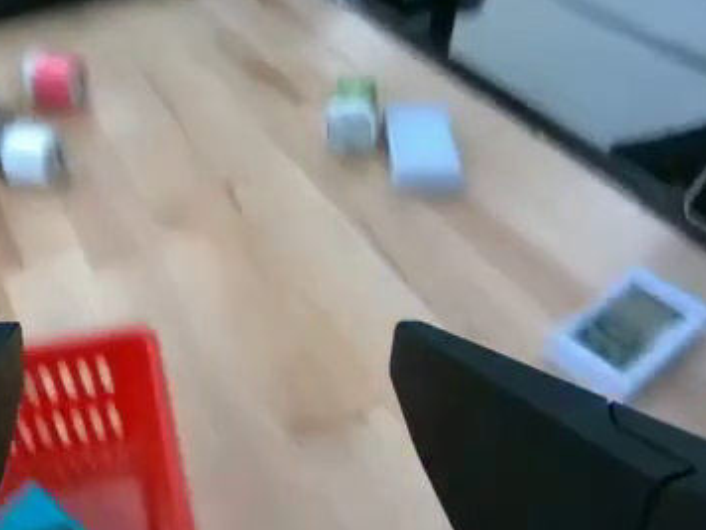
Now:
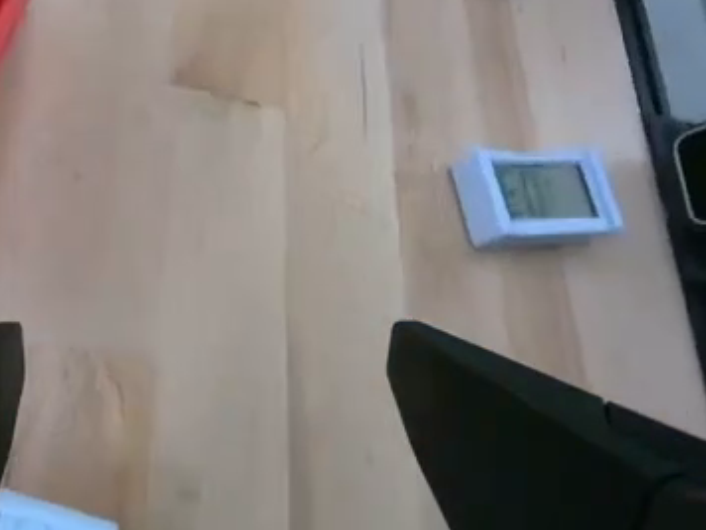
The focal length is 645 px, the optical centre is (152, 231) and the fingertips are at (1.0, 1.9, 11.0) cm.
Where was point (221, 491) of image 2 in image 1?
out of view
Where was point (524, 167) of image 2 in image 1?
[596, 318]
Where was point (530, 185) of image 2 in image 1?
[612, 329]
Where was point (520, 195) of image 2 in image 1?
[611, 344]
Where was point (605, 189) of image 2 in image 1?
[671, 291]
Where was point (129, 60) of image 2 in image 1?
[252, 445]
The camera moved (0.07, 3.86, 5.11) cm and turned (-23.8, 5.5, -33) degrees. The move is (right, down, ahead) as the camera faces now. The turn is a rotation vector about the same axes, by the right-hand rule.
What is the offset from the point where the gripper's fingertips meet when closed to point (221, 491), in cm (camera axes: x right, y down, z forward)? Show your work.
Match in image 1: out of view, so can't triangulate
Depth by eye ≈ 17.9 cm
Right of the camera = (x − centre x) × depth / focal length = (221 − 152) × 17.9 / 645 = 1.9 cm
Down from the camera = (y − centre y) × depth / focal length = (491 − 231) × 17.9 / 645 = 7.2 cm
From the fingertips = (right, down, depth) − fingertips = (1.9, 7.2, 17.9) − (1.0, 1.9, 11.0) = (0.9, 5.3, 6.9) cm
Between the fingers? no
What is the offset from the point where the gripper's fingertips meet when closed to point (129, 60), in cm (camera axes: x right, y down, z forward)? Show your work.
Match in image 1: (252, 445)
Lens distortion: small
With the camera's turn undone = (252, 445) rotated by (23.8, -5.5, 33) degrees = (137, 184)
Disparity in y = 184 − 60 = 124 px
Pixels from centre = 184 − 231 = -47 px
Depth = (focal length × move down − pixels from centre × move ahead) / disparity = (645 × 3.86 − (-47) × 5.11) / 124 = (2489.7 − (-240.17)) / 124 = 2729.87 / 124 = 22.0 cm
Right of the camera = (x − centre x) × depth / focal length = (129 − 152) × 22.0 / 645 = -0.8 cm
Down from the camera = (y − centre y) × depth / focal length = (60 − 231) × 22.0 / 645 = -5.8 cm
From the fingertips = (right, down, depth) − fingertips = (-0.8, -5.8, 22.0) − (1.0, 1.9, 11.0) = (-1.8, -7.7, 11.0) cm
Between the fingers? no
